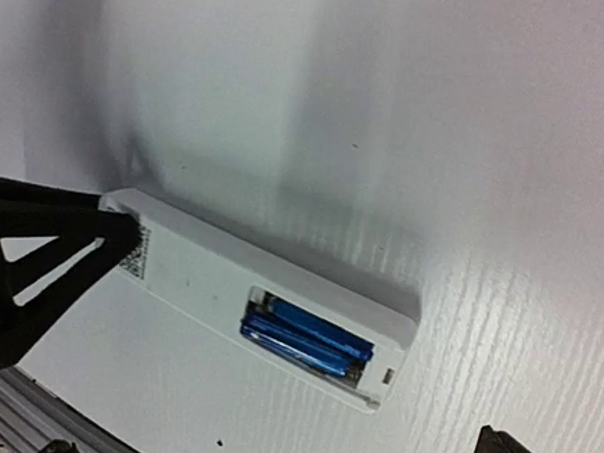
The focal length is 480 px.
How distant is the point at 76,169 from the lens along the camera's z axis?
0.23 meters

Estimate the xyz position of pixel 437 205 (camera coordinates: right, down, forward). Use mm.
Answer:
(46, -7, 160)

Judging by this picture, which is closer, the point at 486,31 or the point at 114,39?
the point at 486,31

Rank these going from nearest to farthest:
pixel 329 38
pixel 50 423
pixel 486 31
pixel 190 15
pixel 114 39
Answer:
pixel 486 31
pixel 329 38
pixel 190 15
pixel 114 39
pixel 50 423

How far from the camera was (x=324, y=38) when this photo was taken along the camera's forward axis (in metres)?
0.16

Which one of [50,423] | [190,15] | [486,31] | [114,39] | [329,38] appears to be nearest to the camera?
[486,31]

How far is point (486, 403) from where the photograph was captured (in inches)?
6.59

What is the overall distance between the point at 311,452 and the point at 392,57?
17.7 centimetres

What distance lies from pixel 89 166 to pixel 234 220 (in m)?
0.09

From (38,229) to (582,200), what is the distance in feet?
0.63

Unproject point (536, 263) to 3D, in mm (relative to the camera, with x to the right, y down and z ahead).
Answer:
(80, 13, 149)

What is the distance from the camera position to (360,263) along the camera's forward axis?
0.18m

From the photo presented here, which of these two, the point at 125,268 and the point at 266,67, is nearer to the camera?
the point at 266,67

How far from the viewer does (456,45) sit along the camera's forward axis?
144mm

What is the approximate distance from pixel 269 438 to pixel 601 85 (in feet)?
0.68

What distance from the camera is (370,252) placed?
17.4 centimetres

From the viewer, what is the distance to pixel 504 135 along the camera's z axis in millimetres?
144

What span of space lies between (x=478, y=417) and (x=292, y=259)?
99mm

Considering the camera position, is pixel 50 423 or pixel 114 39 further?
pixel 50 423

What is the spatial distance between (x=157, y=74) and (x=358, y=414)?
17.3cm

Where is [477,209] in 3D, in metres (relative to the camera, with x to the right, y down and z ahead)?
(0.059, -0.006, 0.154)

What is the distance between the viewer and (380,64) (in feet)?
0.51

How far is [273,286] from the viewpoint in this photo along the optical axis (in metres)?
0.17
